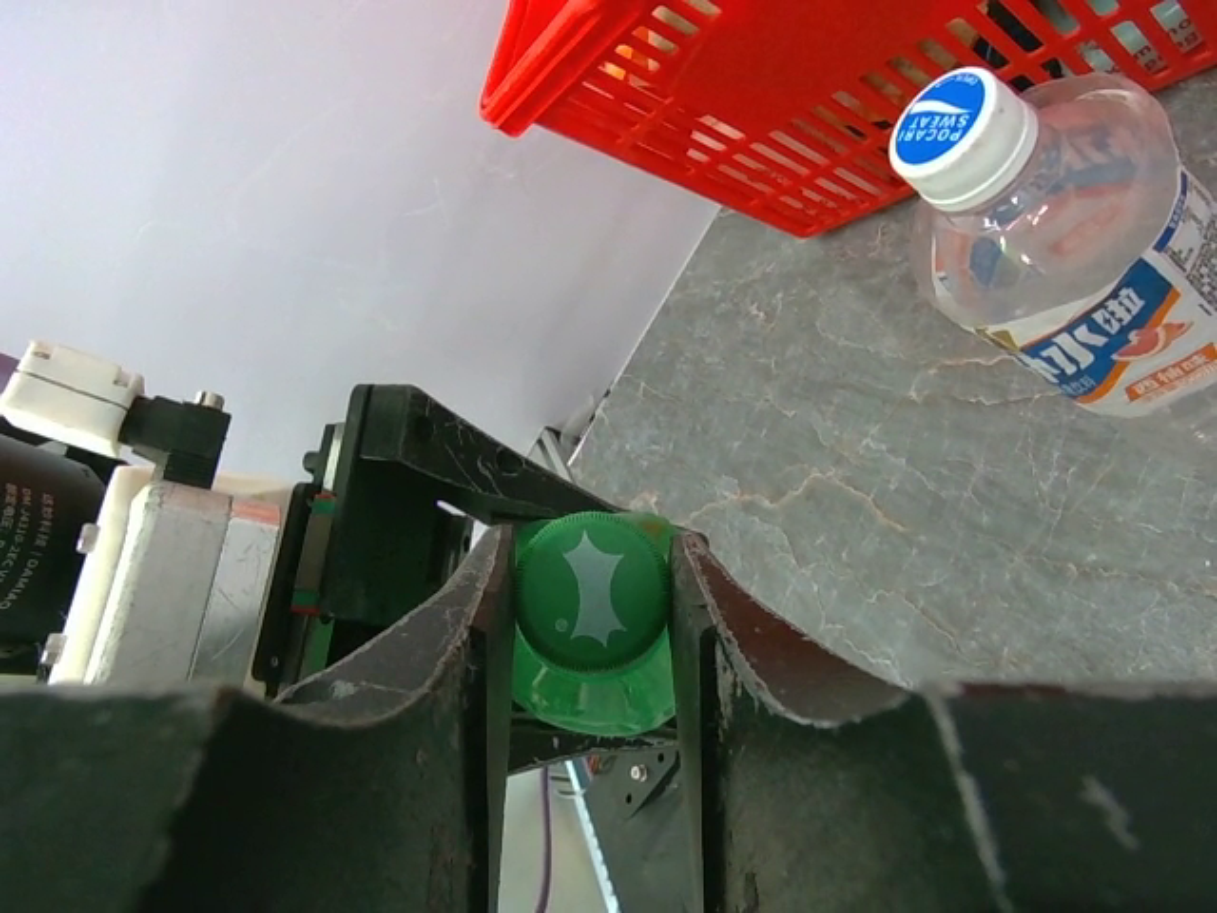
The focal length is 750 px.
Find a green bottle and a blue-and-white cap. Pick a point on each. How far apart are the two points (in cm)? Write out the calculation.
Green bottle: pixel (594, 575), depth ≈ 13.5 cm
Blue-and-white cap: pixel (965, 137), depth ≈ 17.8 cm
Difference across the image ≈ 13.3 cm
Depth difference = 17.8 - 13.5 = 4.3 cm
Straight-line distance = sqrt(difference across the image^2 + depth difference^2) = sqrt(13.3^2 + 4.3^2) = 14.0 cm
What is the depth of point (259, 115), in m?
0.576
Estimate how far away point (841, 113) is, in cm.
38.2
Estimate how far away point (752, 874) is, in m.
0.074
